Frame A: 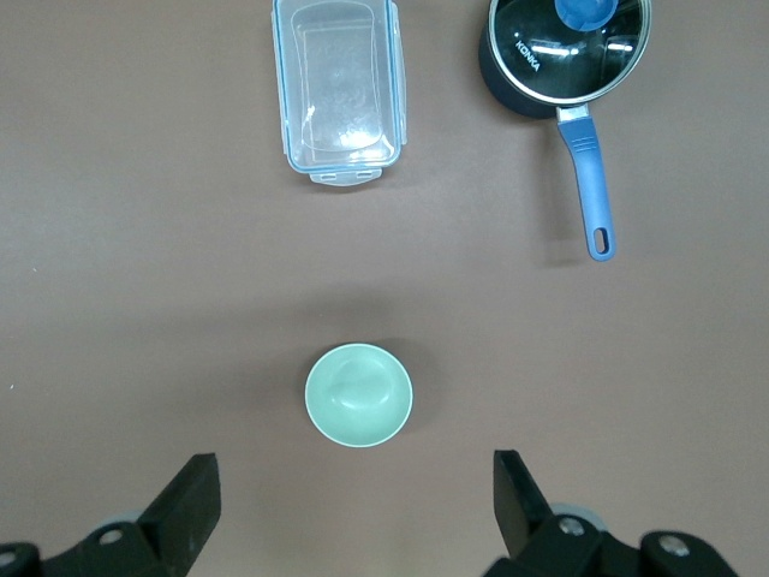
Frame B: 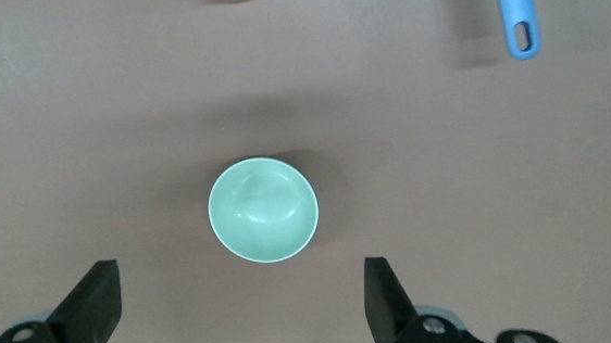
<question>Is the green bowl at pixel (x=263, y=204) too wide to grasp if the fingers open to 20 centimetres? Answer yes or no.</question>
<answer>no</answer>
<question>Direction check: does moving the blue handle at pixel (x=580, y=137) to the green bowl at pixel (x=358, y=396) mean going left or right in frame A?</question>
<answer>left</answer>
